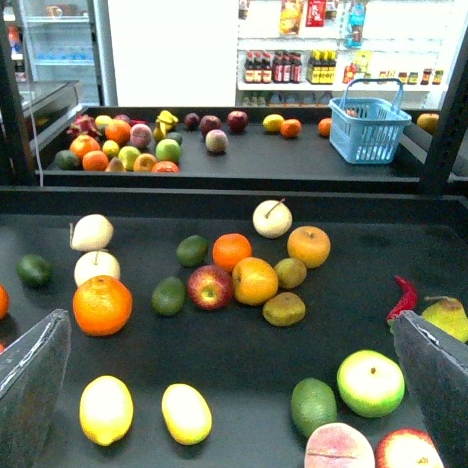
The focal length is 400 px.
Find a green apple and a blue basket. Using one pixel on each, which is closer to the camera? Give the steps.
Green apple: at (369, 382), depth ≈ 50.5 cm
Blue basket: at (367, 128), depth ≈ 130.0 cm
Compare the depths: 50.5 < 130.0
Answer: green apple
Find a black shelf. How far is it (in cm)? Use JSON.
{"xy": [216, 358], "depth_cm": 61.6}
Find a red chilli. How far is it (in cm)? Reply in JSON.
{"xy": [403, 297], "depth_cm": 71.2}
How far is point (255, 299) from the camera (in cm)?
70.0
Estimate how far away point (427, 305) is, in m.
0.716
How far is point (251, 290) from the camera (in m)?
0.696
